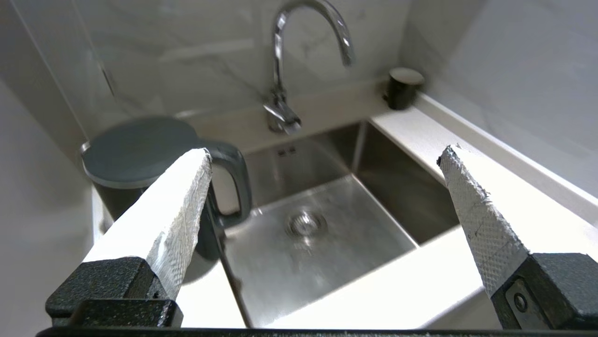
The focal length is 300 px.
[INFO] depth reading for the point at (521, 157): 67.4 centimeters
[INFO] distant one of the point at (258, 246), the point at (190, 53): the point at (258, 246)
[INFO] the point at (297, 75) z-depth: 79.3 centimeters
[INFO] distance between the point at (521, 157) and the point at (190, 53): 75.1 centimeters
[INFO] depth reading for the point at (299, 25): 70.8 centimeters
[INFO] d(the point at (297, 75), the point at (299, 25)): 12.2 centimeters
